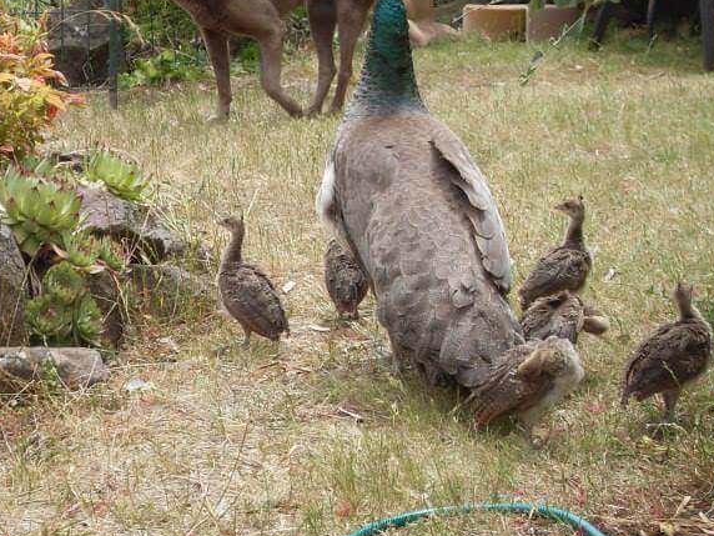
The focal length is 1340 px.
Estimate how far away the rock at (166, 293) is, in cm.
575.8
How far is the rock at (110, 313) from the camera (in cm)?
541.0
